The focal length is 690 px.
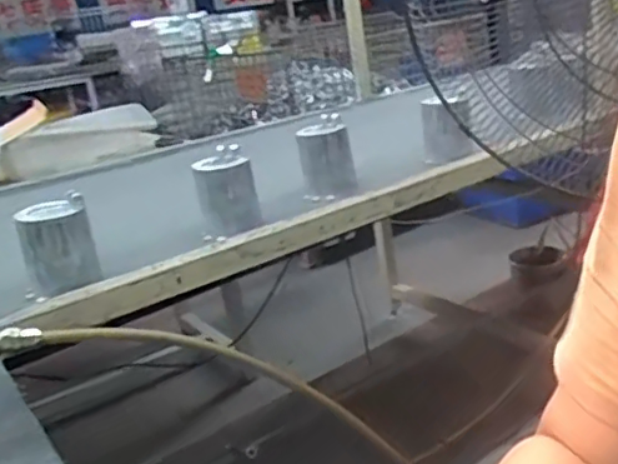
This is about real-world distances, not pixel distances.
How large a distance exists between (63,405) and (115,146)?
0.71 meters

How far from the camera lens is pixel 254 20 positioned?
2678 millimetres

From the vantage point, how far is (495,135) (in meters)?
1.19

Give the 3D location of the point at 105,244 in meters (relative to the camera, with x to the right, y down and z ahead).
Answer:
(-0.387, 0.024, 1.370)

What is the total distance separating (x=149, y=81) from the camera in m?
2.40

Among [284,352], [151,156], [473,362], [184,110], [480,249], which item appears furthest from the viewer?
[184,110]

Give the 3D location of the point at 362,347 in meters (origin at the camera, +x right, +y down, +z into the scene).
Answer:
(0.154, 0.327, 1.959)

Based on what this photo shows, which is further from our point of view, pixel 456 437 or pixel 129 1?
pixel 129 1

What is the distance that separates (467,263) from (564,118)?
977mm

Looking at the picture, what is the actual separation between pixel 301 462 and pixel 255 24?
5.796 ft

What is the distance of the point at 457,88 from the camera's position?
119.6 centimetres

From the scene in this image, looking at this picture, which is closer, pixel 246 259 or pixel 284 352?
pixel 246 259

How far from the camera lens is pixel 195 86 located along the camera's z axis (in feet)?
7.91

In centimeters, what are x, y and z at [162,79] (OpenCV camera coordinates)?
(-48.9, -51.5, 239.8)

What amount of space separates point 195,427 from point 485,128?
3.284 ft

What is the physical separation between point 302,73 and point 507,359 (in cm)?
108.4

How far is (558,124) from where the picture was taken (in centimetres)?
121.2

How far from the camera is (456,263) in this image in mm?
2136

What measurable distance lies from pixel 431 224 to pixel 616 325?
1.88 m

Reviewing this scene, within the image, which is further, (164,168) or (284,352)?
(284,352)

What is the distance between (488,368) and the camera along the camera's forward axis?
1653 millimetres

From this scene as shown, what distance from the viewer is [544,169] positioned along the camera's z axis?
1.23m

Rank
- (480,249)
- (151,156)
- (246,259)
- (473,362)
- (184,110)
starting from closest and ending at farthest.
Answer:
(246,259)
(151,156)
(473,362)
(480,249)
(184,110)
